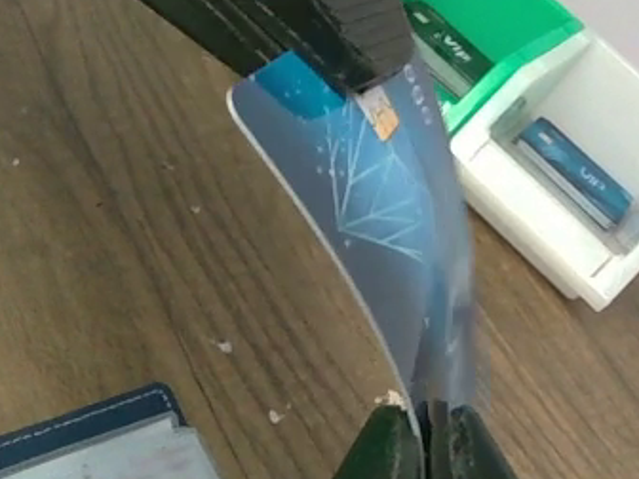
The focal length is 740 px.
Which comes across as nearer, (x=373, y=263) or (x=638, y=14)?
(x=373, y=263)

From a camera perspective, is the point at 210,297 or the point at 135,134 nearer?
the point at 210,297

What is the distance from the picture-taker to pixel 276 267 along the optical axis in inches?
13.11

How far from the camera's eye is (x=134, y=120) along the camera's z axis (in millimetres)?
351

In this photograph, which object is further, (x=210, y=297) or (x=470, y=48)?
(x=470, y=48)

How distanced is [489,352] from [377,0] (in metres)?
0.287

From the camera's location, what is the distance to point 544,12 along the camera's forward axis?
1.640 feet

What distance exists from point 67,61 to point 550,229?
0.829 ft

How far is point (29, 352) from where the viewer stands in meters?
0.261

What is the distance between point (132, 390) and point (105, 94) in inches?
5.96

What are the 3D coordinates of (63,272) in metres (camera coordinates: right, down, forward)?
(-0.092, 0.012, 0.285)

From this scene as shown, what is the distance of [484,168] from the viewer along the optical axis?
1.279ft

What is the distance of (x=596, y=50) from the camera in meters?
0.487

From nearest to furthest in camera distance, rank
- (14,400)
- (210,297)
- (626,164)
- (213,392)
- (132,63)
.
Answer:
(14,400)
(213,392)
(210,297)
(132,63)
(626,164)

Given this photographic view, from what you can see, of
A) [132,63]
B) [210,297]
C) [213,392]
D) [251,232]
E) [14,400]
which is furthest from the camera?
[132,63]

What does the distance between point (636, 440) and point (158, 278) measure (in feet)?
0.808

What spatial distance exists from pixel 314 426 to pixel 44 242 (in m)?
0.122

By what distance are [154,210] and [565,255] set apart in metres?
0.207

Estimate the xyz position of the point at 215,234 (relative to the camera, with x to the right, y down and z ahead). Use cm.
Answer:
(-4.4, -0.3, 32.9)

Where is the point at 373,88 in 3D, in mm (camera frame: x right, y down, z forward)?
(7, -19, 94)

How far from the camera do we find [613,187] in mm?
503

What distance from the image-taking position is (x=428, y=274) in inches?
3.75

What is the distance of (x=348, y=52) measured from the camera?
0.087 meters
